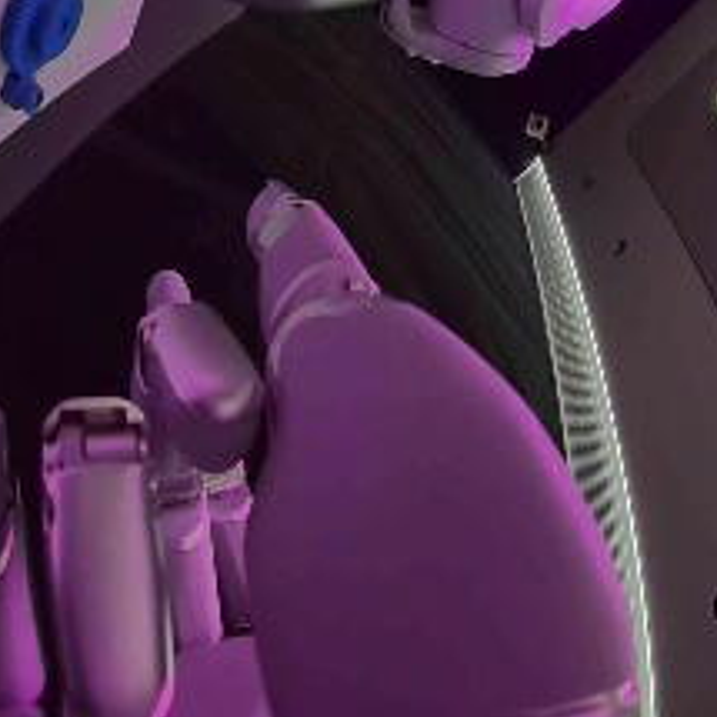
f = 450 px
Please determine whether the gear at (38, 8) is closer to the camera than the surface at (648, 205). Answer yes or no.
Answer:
yes
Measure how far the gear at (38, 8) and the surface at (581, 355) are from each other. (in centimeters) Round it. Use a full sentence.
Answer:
The Euclidean distance from the gear at (38, 8) to the surface at (581, 355) measures 210 cm.
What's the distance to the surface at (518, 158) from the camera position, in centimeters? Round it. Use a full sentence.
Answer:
The distance between the lens and the surface at (518, 158) is 286 cm.
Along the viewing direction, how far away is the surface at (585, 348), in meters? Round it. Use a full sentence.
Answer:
Relative to the camera, the surface at (585, 348) sits at a depth of 1.90 m.
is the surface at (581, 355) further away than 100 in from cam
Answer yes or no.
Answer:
no
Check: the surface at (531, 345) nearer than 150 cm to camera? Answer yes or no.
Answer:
no
